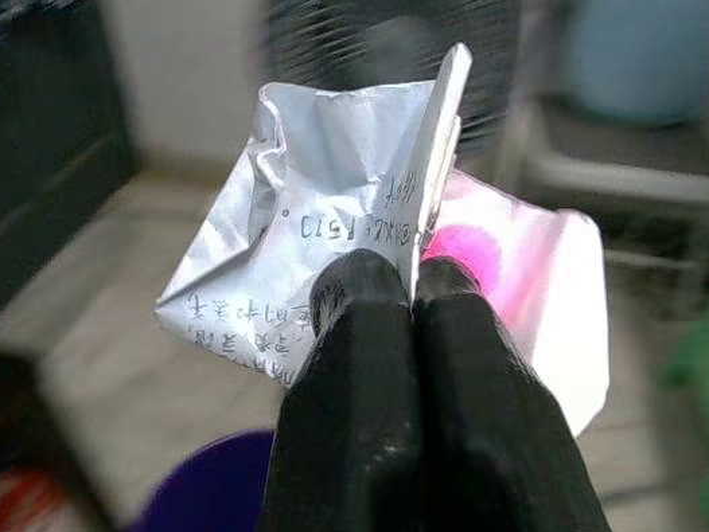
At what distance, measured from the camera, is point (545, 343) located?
0.355ft

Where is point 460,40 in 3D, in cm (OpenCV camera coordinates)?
(9.9, -21.0, 50.6)

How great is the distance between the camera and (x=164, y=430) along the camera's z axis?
92.9 centimetres

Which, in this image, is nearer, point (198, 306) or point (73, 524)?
point (198, 306)

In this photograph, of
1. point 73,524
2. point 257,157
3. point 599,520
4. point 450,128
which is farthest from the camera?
point 73,524

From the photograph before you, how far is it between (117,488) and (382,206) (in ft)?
3.00

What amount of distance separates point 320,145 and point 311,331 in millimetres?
43

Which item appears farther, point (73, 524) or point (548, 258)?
point (73, 524)

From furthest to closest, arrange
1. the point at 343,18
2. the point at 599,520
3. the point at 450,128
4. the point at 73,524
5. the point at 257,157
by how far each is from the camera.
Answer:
the point at 73,524
the point at 343,18
the point at 257,157
the point at 450,128
the point at 599,520

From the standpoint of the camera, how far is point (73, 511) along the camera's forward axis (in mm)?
739

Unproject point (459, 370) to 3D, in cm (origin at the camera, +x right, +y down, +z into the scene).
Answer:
(1.2, 1.2, 6.5)

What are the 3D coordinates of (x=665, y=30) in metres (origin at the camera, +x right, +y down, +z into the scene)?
(0.556, -0.423, 0.972)

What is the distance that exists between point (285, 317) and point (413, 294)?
0.05 m

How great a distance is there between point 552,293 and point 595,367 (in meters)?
0.02

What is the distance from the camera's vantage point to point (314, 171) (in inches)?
5.10

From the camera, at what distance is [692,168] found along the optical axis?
0.91 m

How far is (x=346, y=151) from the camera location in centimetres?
12.7

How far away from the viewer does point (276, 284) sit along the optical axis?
0.414 ft

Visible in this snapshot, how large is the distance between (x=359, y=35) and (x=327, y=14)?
0.04 m

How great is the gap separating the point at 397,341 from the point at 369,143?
68 millimetres

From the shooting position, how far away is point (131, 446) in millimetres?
908

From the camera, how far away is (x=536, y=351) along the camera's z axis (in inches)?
4.20
